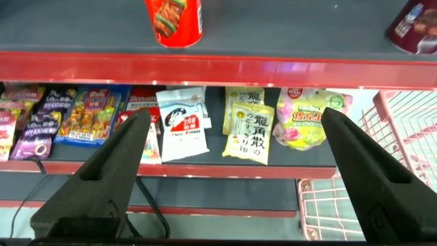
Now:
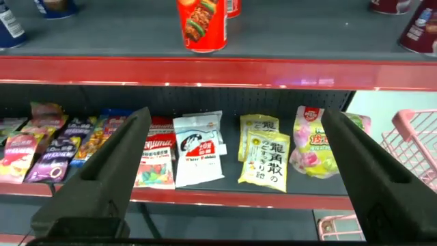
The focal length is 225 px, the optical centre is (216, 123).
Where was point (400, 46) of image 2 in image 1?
[386, 40]
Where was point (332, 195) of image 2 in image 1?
[310, 165]
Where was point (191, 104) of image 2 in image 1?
hidden
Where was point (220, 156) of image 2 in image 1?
[205, 129]
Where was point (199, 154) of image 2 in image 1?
[183, 128]
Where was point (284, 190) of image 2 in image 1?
[266, 162]
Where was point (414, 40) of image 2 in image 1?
[401, 37]
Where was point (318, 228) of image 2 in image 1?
[297, 187]
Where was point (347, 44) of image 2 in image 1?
[332, 37]
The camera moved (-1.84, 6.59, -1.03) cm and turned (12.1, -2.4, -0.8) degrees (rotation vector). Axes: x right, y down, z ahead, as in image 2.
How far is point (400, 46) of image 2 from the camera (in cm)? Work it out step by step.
Same point in image 1: (386, 40)
Lens distortion: small
Without the rotation = (386, 40) rotated by (-12.1, 2.4, 0.8) degrees = (393, 91)
Parallax in y = 91 − 46 = 45 px
Pixels from centre = 91 − 123 = -32 px
Depth = (focal length × move down − pixels from centre × move ahead) / parallax = (225 × 6.59 − (-32) × (-1.03)) / 45 = (1482.75 − 32.96) / 45 = 1449.79 / 45 = 32.2 cm
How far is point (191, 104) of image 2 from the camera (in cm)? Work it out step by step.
Same point in image 1: hidden, so can't triangulate
Depth by eye ≈ 79.3 cm
